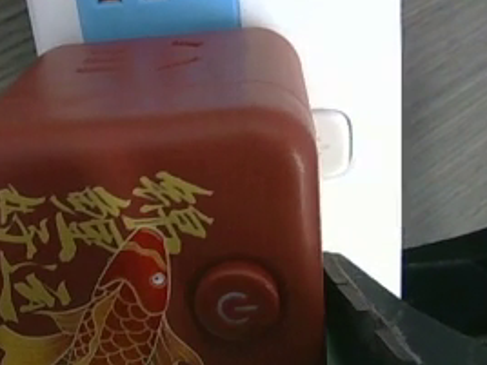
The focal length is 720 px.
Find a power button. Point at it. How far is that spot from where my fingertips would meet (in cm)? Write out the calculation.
Where the fingertips would meet: pixel (163, 260), depth ≈ 14.9 cm
Power button: pixel (237, 295), depth ≈ 10.5 cm
Ahead = object depth - fingertip depth = 10.5 - 14.9 = -4.4 cm
Right of the fingertips ≈ 1.2 cm
Down from the fingertips ≈ 0.0 cm
Straight-line distance = √(ahead² + right² + down²) = √((-4.4)² + 1.2² + 0.0²) = 4.6 cm
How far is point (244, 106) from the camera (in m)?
0.100
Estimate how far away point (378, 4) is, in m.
0.144
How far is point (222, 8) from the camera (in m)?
0.141
